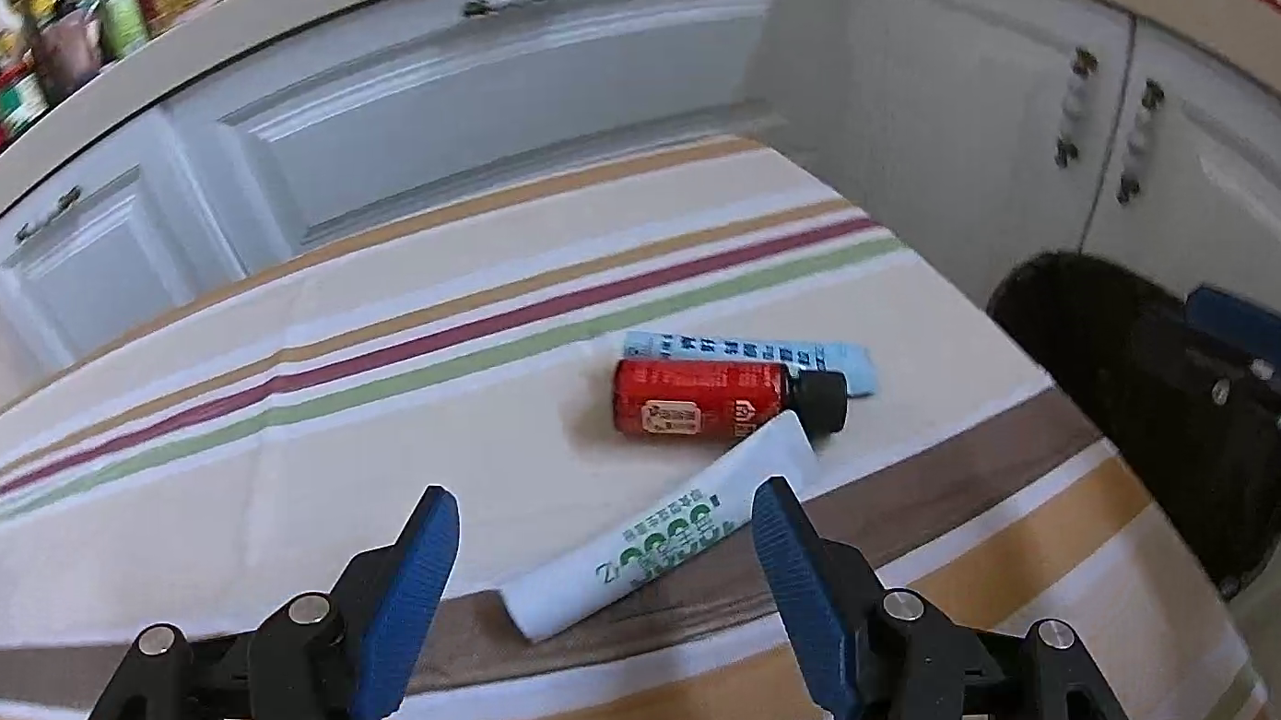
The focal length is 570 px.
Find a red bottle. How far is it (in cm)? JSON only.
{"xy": [680, 397], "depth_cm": 16.6}
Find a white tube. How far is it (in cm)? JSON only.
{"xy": [706, 510], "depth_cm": 14.4}
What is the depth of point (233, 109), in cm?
45.2
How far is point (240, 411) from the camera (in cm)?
21.8
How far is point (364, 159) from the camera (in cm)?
54.9
